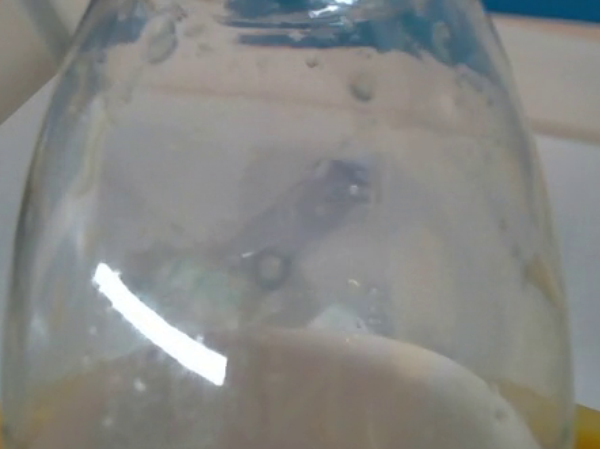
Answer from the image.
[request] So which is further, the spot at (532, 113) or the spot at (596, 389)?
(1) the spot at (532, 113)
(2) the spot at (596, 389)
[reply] 1
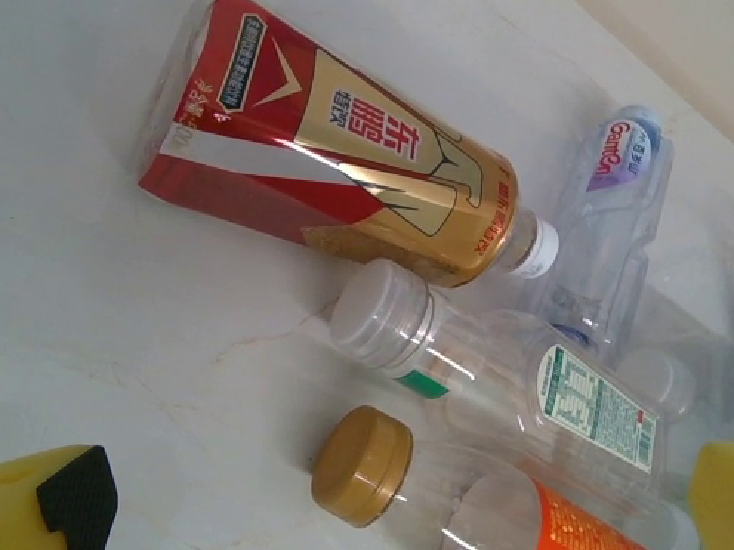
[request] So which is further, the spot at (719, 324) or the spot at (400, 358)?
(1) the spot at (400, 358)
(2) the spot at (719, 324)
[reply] 2
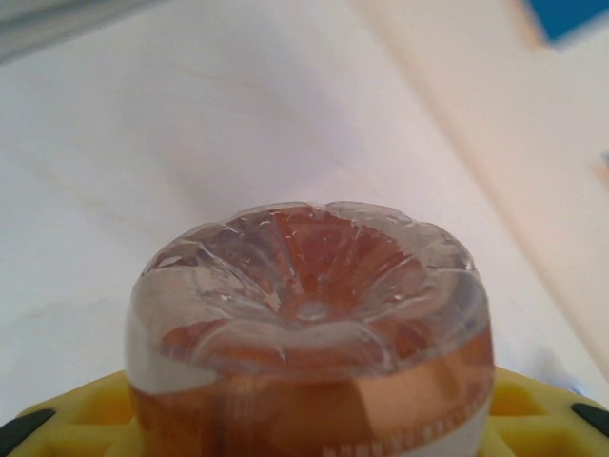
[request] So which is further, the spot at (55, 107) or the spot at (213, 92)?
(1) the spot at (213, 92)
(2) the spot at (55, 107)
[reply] 1
